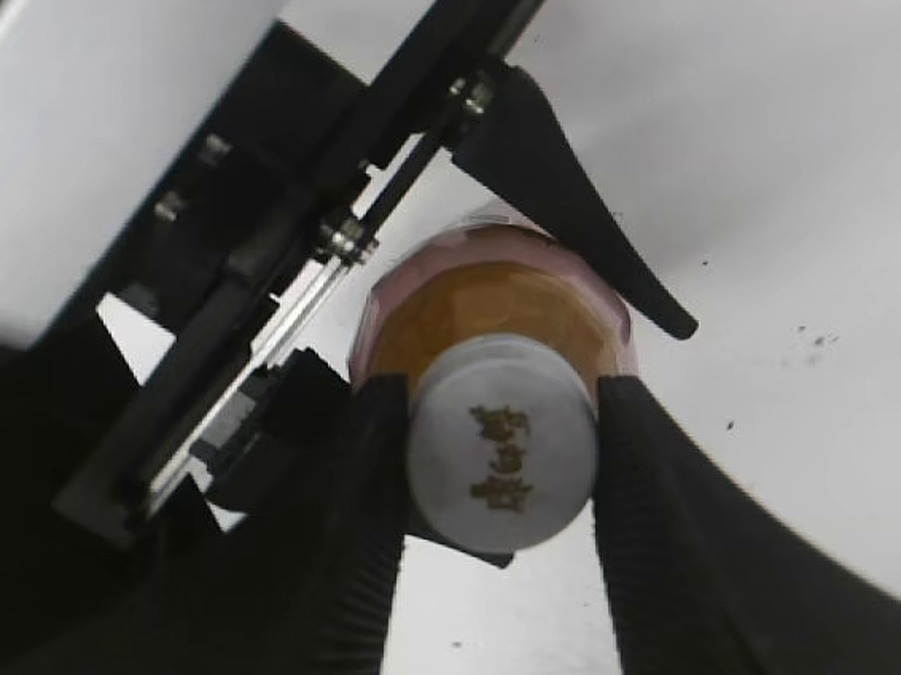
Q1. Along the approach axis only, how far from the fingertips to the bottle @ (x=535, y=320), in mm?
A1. Approx. 22 millimeters.

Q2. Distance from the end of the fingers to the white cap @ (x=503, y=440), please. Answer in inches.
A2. About 0.4 inches from the white cap @ (x=503, y=440).

